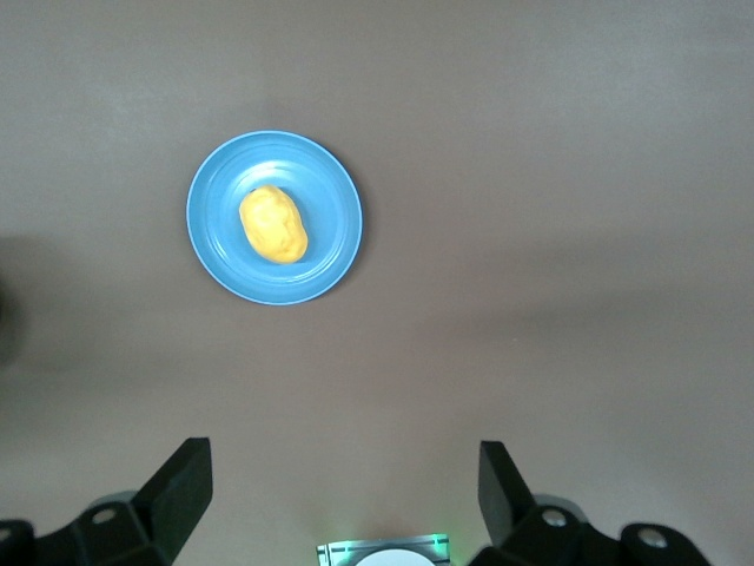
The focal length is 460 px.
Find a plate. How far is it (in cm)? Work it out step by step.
Location: (218, 254)
Edges: (186, 218), (363, 218)
Size in the image = 363 - 186 = 177 px
Physical size: about 20.3 cm
Depth = focal length * physical size / size in the image = 460 * 20.3 / 177 = 52.8 cm
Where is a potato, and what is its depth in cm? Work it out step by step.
Location: (275, 225)
Edges: (259, 188), (286, 263)
Size in the image = sqrt((286 - 259)^2 + (263 - 188)^2) = 80 px
Physical size: about 8.9 cm
Depth = focal length * physical size / size in the image = 460 * 8.9 / 80 = 51.2 cm
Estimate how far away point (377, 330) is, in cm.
58.5
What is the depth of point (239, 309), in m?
0.574
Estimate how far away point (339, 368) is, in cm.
59.8
